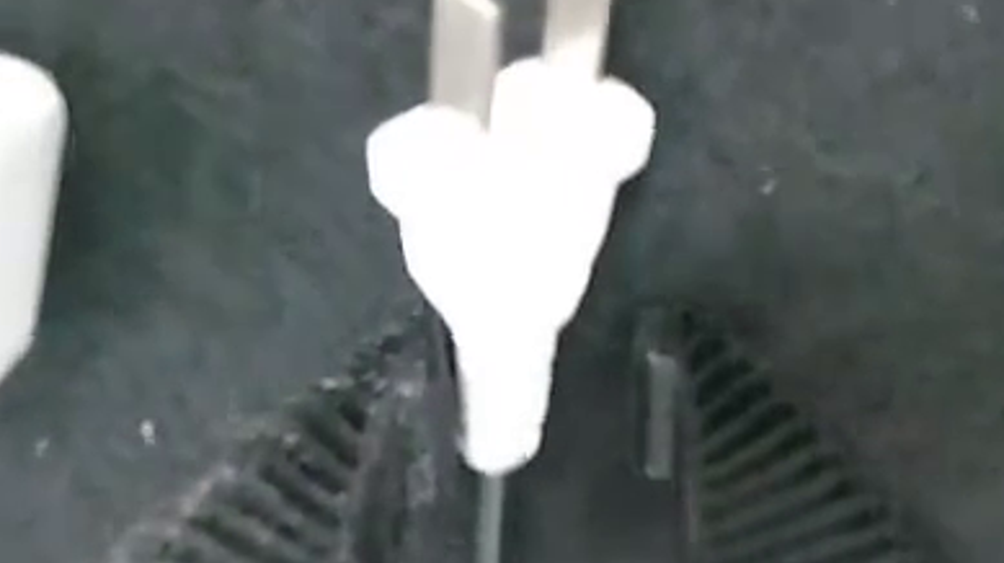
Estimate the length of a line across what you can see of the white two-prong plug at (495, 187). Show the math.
Real size ≈ 2.4 cm
Opposite edges: (367, 139), (606, 230)
Apparent size = √((606 - 367)² + (230 - 139)²) = 256 px
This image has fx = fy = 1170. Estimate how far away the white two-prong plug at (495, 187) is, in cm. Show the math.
Depth = focal length × real size / apparent size = 1170 × 2.4 / 256 = 11.0 cm
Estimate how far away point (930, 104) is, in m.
0.11
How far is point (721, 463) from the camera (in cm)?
10.1
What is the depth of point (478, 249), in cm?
10.6
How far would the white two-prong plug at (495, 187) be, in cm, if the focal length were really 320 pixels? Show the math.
Depth = focal length × real size / apparent size = 320 × 2.4 / 256 = 3.0 cm
